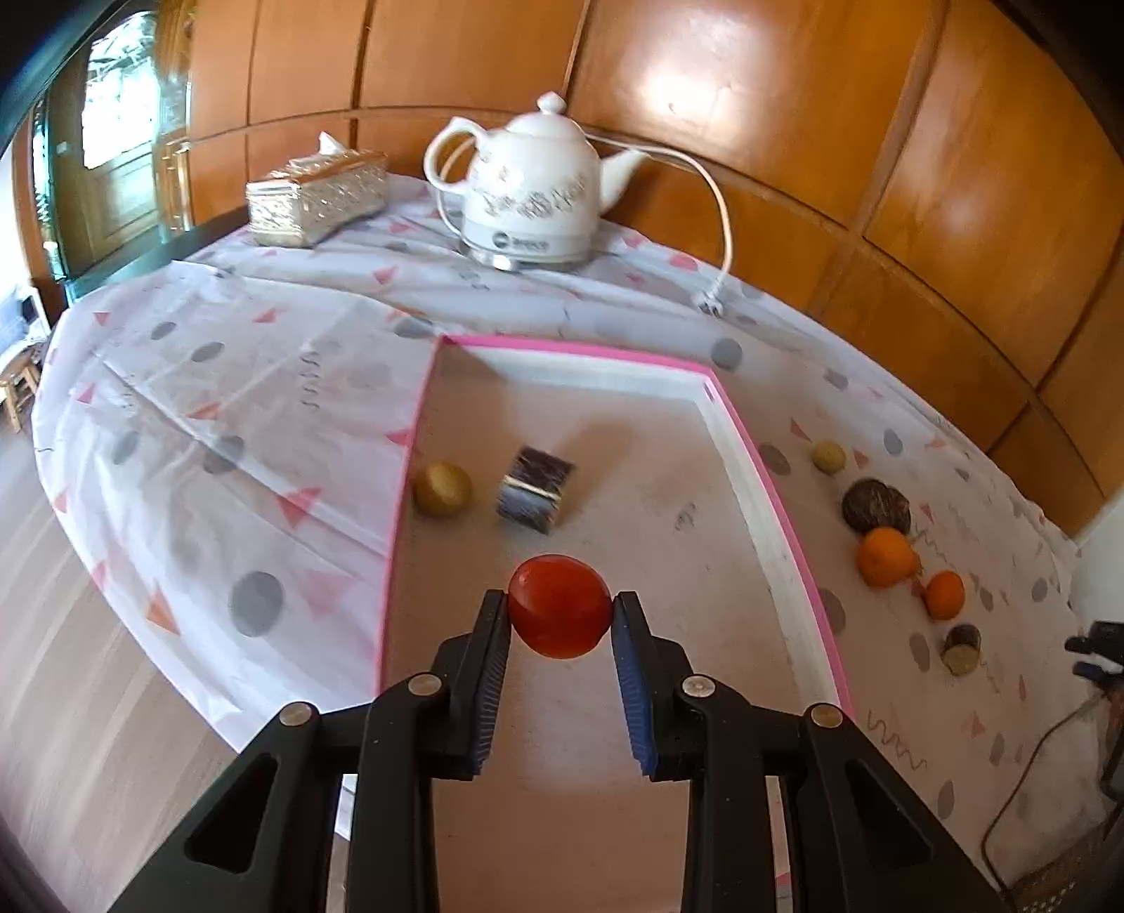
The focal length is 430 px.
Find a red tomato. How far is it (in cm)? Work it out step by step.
Location: (560, 607)
Edge pixels: (508, 606), (611, 606)
Apparent size = 611 - 508 = 103 px
Physical size ≈ 2.6 cm
Distance from the camera = focal length · physical size / apparent size = 430 · 2.6 / 103 = 10.9 cm
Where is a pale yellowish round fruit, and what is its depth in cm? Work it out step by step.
Location: (442, 486)
Edge pixels: (442, 461), (442, 517)
Apparent size = 517 - 461 = 56 px
Physical size ≈ 2.5 cm
Distance from the camera = focal length · physical size / apparent size = 430 · 2.5 / 56 = 19.2 cm
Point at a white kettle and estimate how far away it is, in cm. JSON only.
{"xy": [536, 188], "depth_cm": 33.4}
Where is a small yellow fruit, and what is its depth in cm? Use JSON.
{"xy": [829, 458], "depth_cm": 28.6}
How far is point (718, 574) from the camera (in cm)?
20.7
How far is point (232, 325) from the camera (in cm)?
27.7
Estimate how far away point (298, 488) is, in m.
0.19
